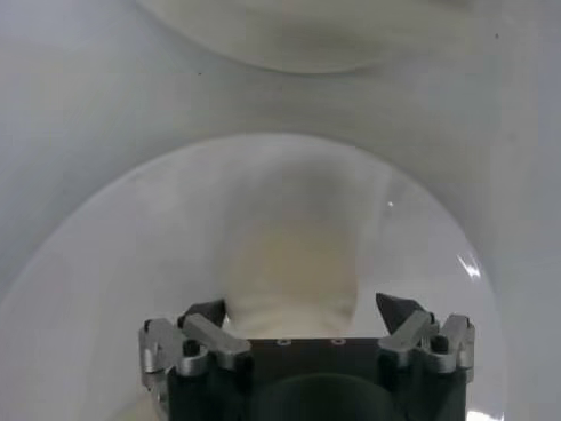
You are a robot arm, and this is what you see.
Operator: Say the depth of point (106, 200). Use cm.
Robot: 21.1 cm.
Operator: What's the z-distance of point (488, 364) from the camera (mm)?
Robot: Around 254 mm.
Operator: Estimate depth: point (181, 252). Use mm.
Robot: About 221 mm.
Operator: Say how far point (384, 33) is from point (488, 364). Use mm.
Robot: Best guess: 241 mm.
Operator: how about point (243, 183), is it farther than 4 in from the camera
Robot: yes
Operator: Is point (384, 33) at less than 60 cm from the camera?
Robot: yes
